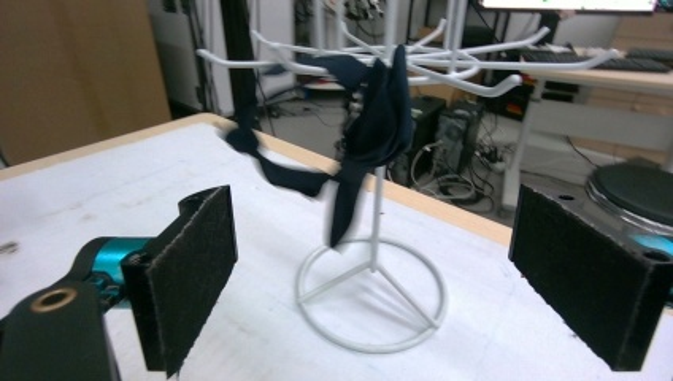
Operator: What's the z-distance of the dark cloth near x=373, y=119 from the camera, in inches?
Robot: 7.0 in.
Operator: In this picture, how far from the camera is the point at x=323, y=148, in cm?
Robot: 228.4 cm.
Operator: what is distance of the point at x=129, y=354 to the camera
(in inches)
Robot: 10.1 in.
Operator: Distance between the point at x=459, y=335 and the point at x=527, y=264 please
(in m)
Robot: 0.209 m.
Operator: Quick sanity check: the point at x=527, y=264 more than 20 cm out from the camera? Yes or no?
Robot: No.
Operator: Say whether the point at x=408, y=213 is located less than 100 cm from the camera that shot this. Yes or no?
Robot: Yes.
